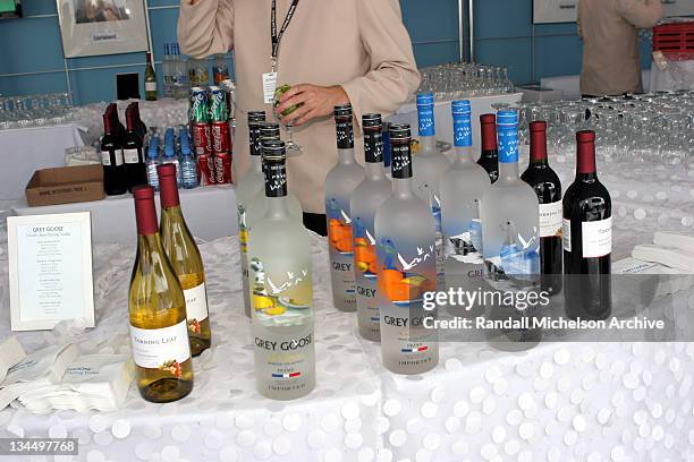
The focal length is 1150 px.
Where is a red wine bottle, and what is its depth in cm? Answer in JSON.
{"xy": [587, 239], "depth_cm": 188.2}
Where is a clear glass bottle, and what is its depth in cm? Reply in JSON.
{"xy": [280, 290], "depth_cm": 175.8}
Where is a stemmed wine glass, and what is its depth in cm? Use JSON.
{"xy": [287, 125], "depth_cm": 235.8}
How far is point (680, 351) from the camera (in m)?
1.97
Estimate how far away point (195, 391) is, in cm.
182.9
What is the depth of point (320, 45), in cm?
254.4
